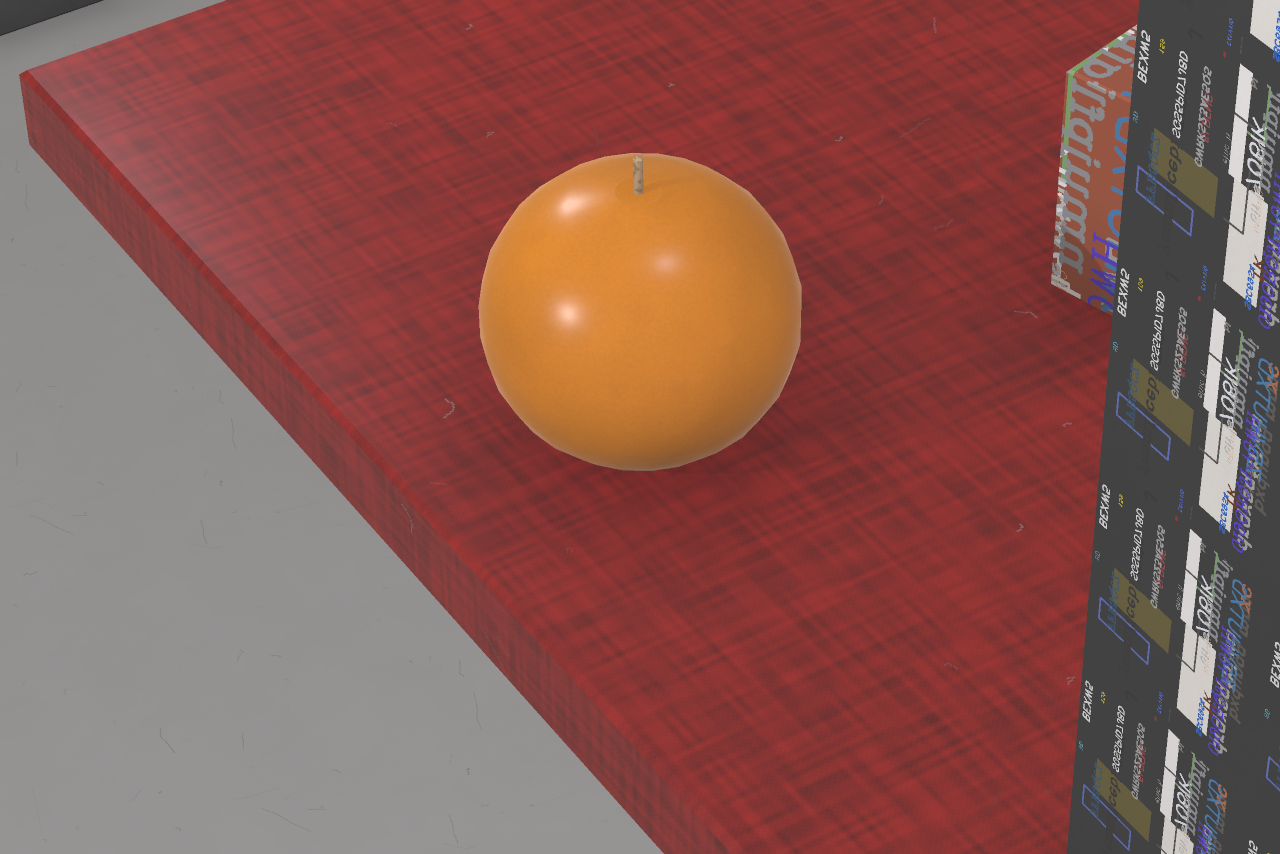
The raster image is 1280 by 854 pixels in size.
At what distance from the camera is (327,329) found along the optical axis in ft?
3.359

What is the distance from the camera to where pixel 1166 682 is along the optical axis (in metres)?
0.758

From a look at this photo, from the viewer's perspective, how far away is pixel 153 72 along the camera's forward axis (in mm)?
1120

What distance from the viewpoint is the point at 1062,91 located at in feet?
3.628

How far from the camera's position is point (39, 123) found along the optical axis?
3.689 feet

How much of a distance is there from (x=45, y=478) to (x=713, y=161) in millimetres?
1397

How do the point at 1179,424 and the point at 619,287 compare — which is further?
the point at 619,287

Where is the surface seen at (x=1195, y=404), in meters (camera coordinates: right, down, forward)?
(0.106, -0.004, 0.711)

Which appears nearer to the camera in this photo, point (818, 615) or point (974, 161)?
point (818, 615)

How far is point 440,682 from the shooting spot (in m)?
2.263

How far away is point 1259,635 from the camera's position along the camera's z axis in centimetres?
72.0

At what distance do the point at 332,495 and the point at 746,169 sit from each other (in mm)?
1344

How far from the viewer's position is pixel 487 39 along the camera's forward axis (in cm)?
113.1

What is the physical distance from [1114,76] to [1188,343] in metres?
0.291

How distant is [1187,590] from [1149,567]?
0.012m

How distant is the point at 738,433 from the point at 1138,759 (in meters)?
0.205

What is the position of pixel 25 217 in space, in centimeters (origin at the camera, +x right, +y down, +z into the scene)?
(-43.4, -14.8, 263.1)

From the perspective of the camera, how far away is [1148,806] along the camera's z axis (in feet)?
2.567

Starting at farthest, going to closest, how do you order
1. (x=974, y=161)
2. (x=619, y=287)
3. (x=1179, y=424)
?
(x=974, y=161) → (x=619, y=287) → (x=1179, y=424)

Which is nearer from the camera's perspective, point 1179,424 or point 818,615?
point 1179,424

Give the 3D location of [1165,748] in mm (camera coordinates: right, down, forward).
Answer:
(108, 66, 768)

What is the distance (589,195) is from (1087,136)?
0.143 m

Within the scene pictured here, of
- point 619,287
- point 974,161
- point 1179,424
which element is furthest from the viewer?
point 974,161
